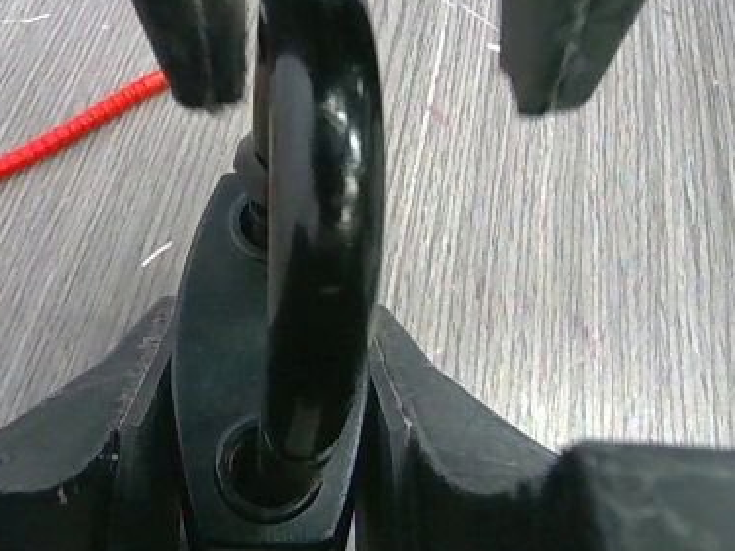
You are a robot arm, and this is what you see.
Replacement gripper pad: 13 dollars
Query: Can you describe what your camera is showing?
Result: A black padlock with a glossy curved shackle sits between dark gripper parts above a grey wood-grain surface, with a bit of something red at the left.
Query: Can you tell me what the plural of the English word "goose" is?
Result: The plural of "goose" is "geese".
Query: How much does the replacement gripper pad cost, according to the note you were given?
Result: 13 dollars
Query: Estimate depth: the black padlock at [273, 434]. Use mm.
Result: 81mm or so.
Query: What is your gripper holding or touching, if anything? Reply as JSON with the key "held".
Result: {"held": "black padlock"}
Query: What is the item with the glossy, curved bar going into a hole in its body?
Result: A padlock
